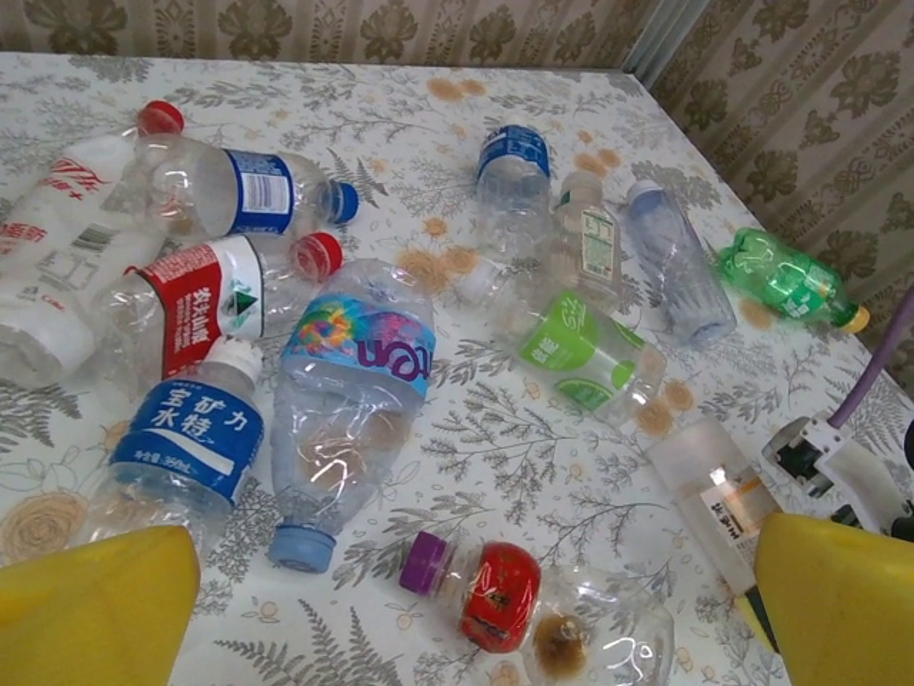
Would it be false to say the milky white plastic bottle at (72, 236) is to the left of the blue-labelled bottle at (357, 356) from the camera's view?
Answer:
No
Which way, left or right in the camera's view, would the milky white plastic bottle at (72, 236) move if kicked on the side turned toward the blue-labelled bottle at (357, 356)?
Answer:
Left
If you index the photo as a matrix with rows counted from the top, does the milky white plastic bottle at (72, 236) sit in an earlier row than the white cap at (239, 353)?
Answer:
Yes
